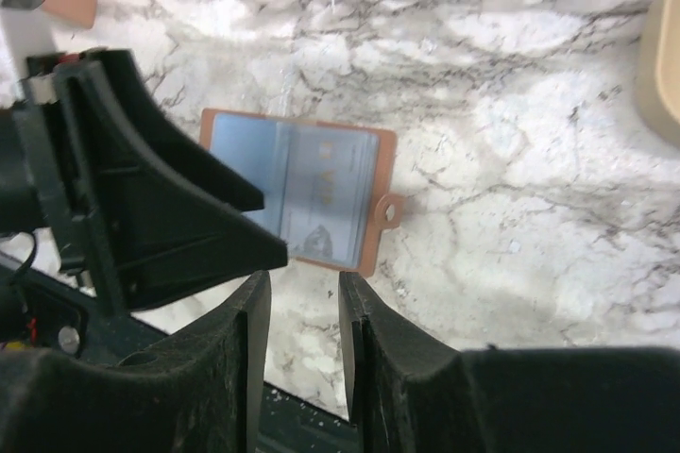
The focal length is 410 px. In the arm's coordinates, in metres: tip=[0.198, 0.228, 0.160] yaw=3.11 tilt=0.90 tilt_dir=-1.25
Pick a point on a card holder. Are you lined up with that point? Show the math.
Card holder: at (316, 164)
Going straight down, the gripper lands at: (397, 245)
Gap right in the image ≈ -0.057 m
Gap up in the image ≈ 0.058 m
Image right, in the arm's axes = (cos(yaw), sin(yaw)) = (cos(3.11), sin(3.11)) = (-1.000, 0.032)
Image up, in the arm's axes = (-sin(yaw), cos(yaw)) = (-0.032, -1.000)
Move = gap right × image right + gap up × image up = -0.057 × (-1.000, 0.032) + 0.058 × (-0.032, -1.000) = (0.055, -0.060) m
New position = tip + move = (0.198, 0.228) + (0.055, -0.060) = (0.253, 0.168) m
Distance to move = √(0.055² + (-0.060)²) = 0.081 m
Lined up (within 0.02 m)? 0.081 ≥ 0.02, so no
